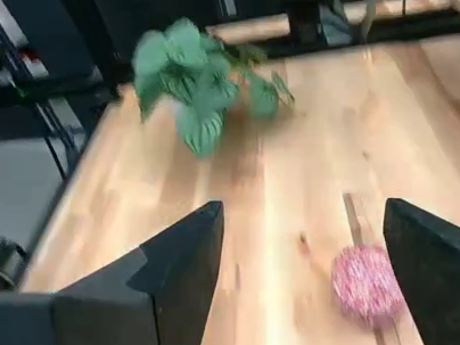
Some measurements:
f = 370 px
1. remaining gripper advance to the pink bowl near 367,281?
Around 14.7 centimetres.
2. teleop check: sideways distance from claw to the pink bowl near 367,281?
Right 6.9 centimetres.
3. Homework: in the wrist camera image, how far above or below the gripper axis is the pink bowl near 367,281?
Down 14.9 centimetres.
